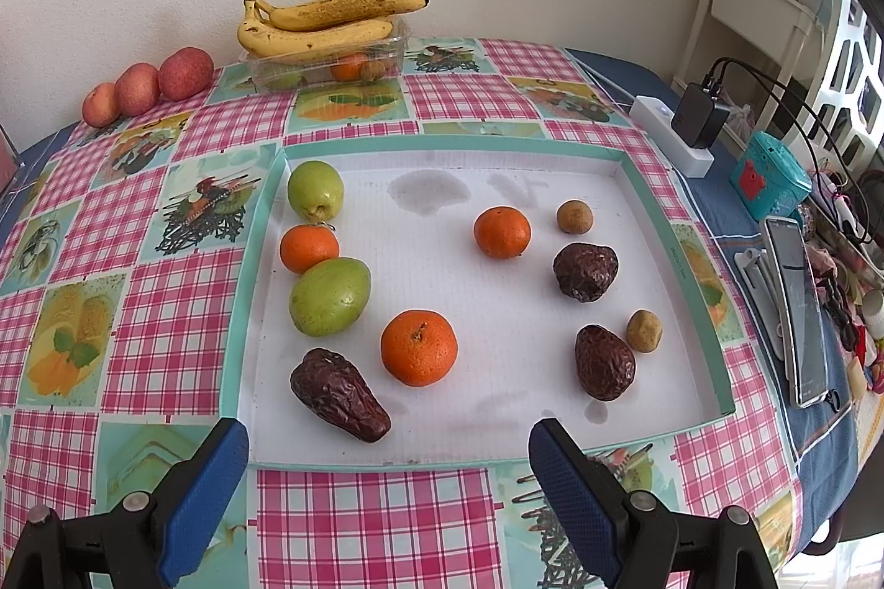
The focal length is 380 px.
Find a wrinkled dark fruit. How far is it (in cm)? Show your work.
Position in the image: (327, 383)
Edges: (301, 362), (387, 432)
Size in the image = √((387 − 301)² + (432 − 362)²) = 111 px
Real size ≈ 5.3 cm
Distance = focal length × real size / size in the image = 380 × 5.3 / 111 = 18.1 cm
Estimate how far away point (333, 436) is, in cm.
19.0
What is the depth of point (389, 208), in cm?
26.3
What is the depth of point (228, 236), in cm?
26.3
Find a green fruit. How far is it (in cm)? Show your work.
Position in the image: (330, 296)
Edges: (288, 310), (370, 283)
Size in the image = √((370 − 288)² + (310 − 283)²) = 86 px
Real size ≈ 4.6 cm
Distance = focal length × real size / size in the image = 380 × 4.6 / 86 = 20.3 cm
